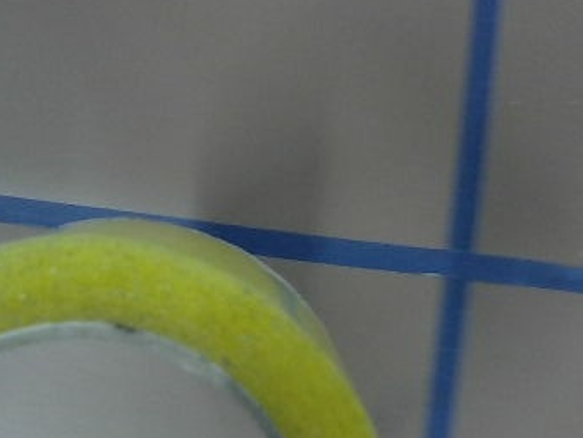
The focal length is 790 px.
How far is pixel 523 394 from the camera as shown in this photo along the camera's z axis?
0.972ft

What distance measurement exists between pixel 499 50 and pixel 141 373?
17.8 centimetres

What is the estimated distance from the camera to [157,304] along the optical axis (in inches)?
5.16

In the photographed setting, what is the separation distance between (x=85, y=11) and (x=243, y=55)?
6.0cm

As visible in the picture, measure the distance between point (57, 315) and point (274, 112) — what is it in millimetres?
173

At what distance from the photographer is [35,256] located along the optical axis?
0.427 feet

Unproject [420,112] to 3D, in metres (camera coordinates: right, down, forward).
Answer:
(0.047, -0.039, 0.292)

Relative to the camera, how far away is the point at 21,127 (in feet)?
0.956

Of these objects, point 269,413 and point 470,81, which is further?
point 470,81

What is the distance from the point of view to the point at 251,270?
5.49 inches

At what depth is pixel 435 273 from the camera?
29.4 centimetres

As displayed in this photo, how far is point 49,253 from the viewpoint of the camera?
13.1cm

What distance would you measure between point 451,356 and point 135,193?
0.132 m

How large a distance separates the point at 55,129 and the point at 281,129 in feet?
0.272

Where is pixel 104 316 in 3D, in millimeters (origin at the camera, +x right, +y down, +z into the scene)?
(-31, 16, 131)

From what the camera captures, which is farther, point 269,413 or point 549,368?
point 549,368

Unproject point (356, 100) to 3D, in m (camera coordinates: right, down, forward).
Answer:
(0.024, -0.043, 0.291)

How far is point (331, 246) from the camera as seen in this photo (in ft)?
0.963

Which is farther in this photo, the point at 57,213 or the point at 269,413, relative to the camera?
the point at 57,213

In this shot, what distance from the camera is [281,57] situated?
29.1 centimetres

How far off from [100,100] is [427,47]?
121 mm
